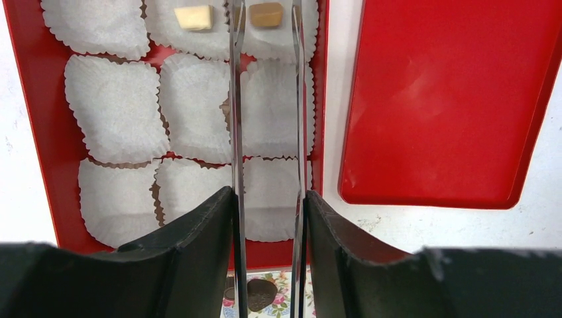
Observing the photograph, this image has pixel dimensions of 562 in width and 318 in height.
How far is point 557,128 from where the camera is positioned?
11.75 inches

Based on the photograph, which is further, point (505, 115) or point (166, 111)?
point (505, 115)

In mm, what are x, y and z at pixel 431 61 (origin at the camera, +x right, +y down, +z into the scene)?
(141, -93, 264)

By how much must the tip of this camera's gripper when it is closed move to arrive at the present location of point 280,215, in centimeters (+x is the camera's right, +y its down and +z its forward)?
(0.6, 3.5, 13.0)

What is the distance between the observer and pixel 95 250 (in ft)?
0.825

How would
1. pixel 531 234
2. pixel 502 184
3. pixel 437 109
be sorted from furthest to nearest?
pixel 531 234, pixel 502 184, pixel 437 109

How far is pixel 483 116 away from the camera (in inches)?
11.21

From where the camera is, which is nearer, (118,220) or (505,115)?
(118,220)

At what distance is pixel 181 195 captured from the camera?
267 millimetres

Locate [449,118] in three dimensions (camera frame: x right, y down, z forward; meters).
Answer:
(0.168, -0.044, 0.281)

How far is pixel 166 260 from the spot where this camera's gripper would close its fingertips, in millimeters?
90

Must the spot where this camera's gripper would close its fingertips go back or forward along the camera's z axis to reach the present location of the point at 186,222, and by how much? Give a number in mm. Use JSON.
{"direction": "back", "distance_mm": 53}

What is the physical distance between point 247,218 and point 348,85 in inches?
6.13

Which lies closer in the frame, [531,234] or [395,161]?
[395,161]

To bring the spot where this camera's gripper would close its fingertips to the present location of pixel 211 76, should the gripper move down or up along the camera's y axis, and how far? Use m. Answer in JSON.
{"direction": "up", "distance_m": 0.086}

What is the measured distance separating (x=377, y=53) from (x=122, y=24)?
0.690ft

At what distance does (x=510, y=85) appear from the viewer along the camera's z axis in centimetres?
27.9

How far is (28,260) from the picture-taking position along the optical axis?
33 mm

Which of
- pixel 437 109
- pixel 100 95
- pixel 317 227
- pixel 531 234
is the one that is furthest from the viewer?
pixel 531 234

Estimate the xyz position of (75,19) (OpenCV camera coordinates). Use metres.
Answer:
(-0.150, -0.105, 0.208)

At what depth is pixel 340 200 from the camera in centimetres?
29.2

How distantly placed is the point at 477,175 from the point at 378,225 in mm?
117

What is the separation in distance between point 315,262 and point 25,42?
22.4 centimetres

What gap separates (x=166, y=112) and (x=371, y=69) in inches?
7.18

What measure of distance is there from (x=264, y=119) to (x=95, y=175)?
0.151 meters

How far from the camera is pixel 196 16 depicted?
0.214 meters

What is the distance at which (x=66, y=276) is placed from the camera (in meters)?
0.038
